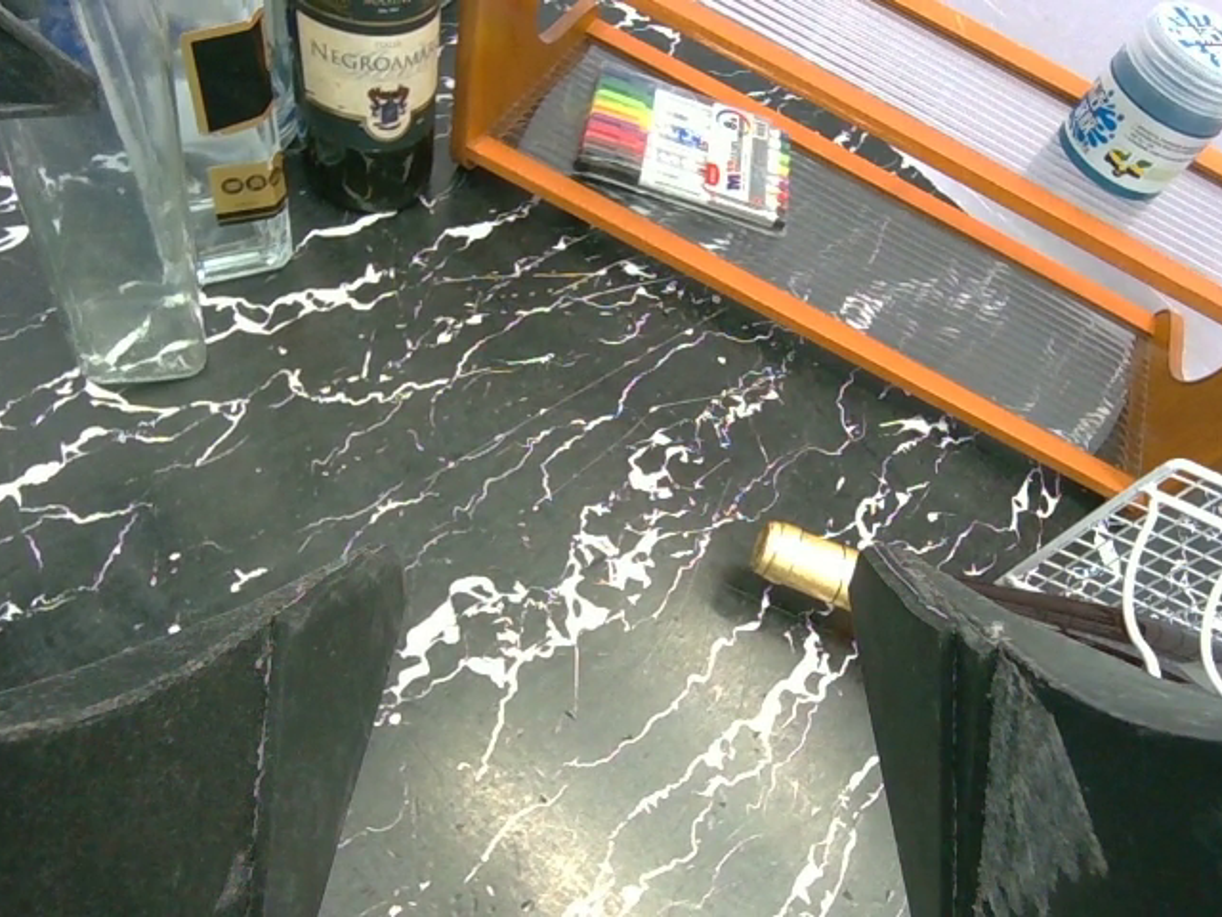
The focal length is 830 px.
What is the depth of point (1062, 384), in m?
0.574
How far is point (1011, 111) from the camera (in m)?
0.450
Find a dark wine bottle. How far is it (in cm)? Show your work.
Pixel: (369, 39)
Endpoints: (300, 106), (434, 106)
Size in pixels = 434 - 300 = 134 px
True size ≈ 6.7 cm
Distance from the camera = focal length × true size / size in pixels = 830 × 6.7 / 134 = 41.5 cm
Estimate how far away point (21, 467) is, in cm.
35.9
